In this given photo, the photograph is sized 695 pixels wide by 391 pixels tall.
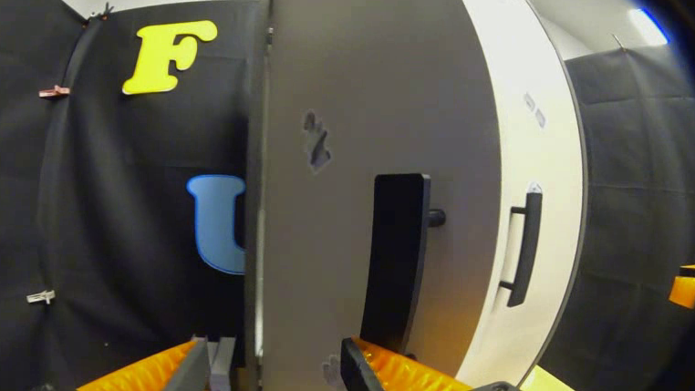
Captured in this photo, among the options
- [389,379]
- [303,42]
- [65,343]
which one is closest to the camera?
[389,379]

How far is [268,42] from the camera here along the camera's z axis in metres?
0.32

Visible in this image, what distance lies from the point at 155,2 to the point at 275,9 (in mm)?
856

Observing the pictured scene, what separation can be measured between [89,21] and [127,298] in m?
1.15

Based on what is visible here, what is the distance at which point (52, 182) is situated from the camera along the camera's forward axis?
518 millimetres

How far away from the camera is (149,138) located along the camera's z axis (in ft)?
2.23

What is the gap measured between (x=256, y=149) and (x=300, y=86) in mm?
98

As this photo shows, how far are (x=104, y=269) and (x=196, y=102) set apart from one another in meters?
0.65

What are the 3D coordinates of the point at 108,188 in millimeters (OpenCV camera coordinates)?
(-675, -33, 628)

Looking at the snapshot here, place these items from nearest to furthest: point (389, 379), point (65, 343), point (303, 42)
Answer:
point (389, 379), point (303, 42), point (65, 343)

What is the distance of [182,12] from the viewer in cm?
70.5

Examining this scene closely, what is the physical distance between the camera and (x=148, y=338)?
67.4 centimetres

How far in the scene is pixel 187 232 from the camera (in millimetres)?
727

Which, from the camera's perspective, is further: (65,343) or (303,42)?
(65,343)

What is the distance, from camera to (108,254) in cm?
62.8

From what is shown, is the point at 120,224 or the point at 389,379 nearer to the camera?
the point at 389,379

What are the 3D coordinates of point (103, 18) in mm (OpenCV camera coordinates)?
(-807, -773, 581)

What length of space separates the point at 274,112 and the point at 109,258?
29.91 inches

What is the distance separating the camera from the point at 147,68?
26.19 inches

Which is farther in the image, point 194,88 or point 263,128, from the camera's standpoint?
point 194,88

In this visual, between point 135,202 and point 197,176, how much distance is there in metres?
0.21

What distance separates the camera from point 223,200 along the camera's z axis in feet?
2.49

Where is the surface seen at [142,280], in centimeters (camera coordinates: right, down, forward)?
(-59.4, 29.0, 67.3)
